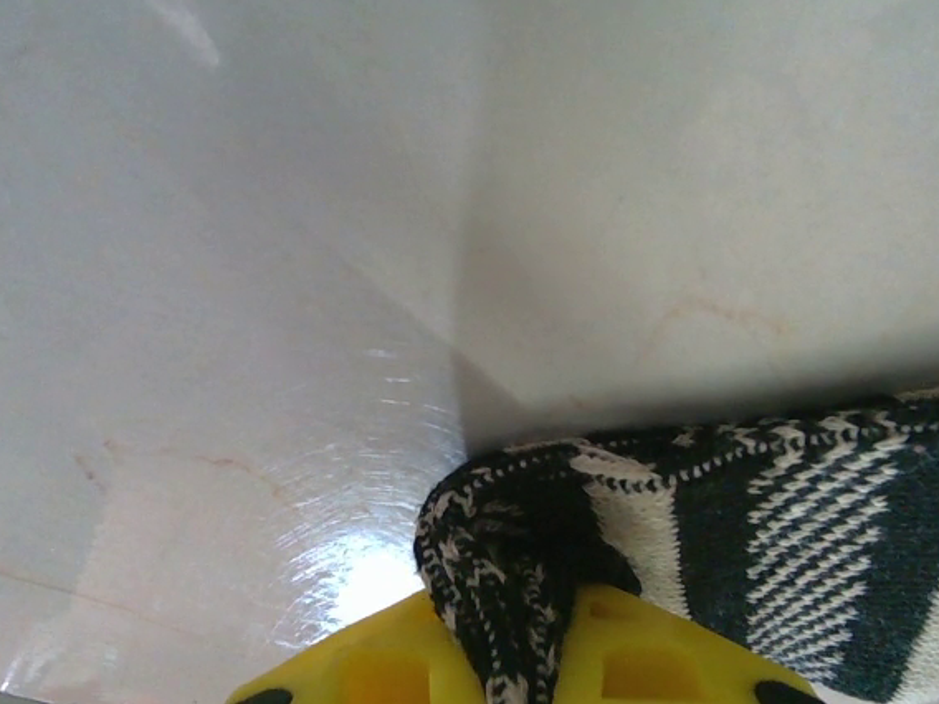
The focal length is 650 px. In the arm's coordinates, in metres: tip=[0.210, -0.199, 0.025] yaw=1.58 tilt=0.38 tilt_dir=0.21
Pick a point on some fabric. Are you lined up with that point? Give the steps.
Fabric: at (858, 542)
Spot straight below the gripper: (516, 551)
Error right in the image ≈ 0.043 m
Error up in the image ≈ 0.017 m
Image right, in the arm's axes = (cos(yaw), sin(yaw)) = (cos(1.58), sin(1.58)) = (-0.009, 1.000)
Image up, in the arm's axes = (-sin(yaw), cos(yaw)) = (-1.000, -0.009)
Move = error right × image right + error up × image up = 0.043 × (-0.009, 1.000) + 0.017 × (-1.000, -0.009) = (-0.017, 0.043) m
New position = tip + move = (0.210, -0.199) + (-0.017, 0.043) = (0.193, -0.156) m
Distance to move = √((-0.017)² + 0.043²) = 0.046 m
Lined up (within 0.02 m)? 0.046 ≥ 0.02, so no
